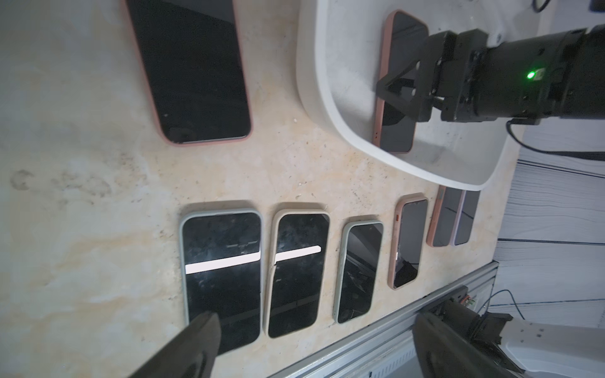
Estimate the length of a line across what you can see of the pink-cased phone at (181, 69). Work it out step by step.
Real size ~ 7.0 cm
Opposite edges: (146, 75), (241, 60)
Size in the image = sqrt((241 - 146)**2 + (75 - 60)**2) = 96 px
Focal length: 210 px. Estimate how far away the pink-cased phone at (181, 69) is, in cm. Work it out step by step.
Depth = focal length * real size / size in the image = 210 * 7.0 / 96 = 15.3 cm
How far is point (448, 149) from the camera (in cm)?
35.0
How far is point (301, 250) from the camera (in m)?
0.248
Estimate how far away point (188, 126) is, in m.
0.169
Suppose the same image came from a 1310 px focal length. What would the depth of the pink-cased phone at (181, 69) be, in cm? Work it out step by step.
Depth = focal length * real size / size in the image = 1310 * 7.0 / 96 = 95.5 cm
